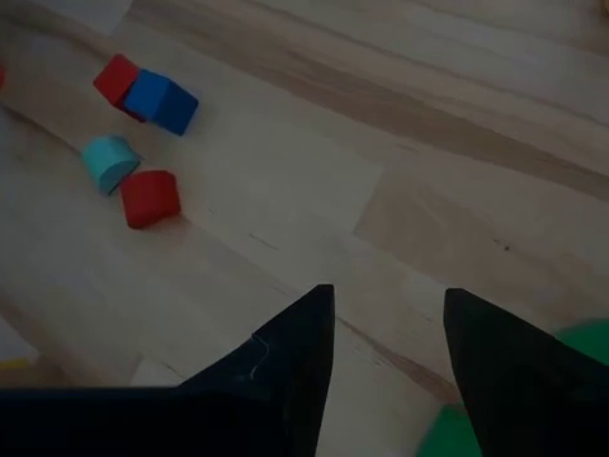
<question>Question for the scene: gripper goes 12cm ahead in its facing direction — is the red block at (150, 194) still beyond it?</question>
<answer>yes</answer>
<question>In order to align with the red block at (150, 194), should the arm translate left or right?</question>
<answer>left</answer>
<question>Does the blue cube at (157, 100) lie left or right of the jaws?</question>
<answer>left</answer>
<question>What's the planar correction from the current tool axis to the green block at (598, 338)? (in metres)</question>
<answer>right 0.097; down 0.053</answer>
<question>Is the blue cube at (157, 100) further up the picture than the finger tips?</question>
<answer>yes</answer>
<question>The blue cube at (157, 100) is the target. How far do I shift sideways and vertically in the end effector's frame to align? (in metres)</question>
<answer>left 0.143; up 0.040</answer>
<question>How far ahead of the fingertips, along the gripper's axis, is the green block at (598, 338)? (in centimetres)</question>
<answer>5.8</answer>
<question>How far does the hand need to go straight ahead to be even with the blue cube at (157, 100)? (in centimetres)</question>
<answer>19.4</answer>
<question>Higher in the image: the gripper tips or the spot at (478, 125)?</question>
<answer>the spot at (478, 125)</answer>
